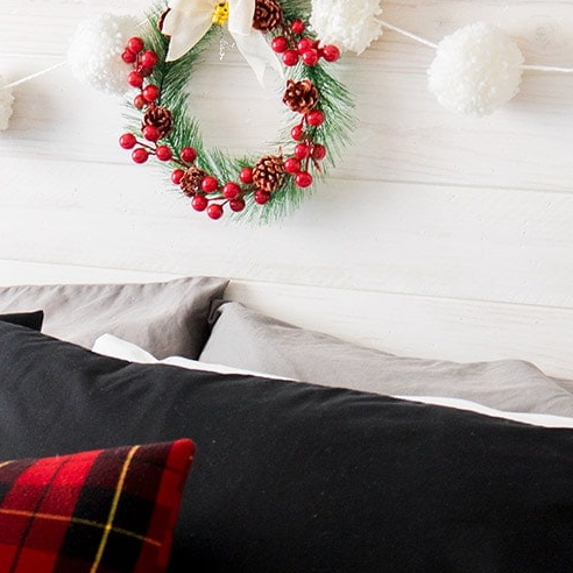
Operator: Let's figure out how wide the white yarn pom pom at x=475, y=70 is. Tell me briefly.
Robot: About 0.09 m.
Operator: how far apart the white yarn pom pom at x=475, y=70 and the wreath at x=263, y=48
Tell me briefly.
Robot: Estimated: 0.21 m.
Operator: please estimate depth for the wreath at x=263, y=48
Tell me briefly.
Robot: Maybe 1.63 m.
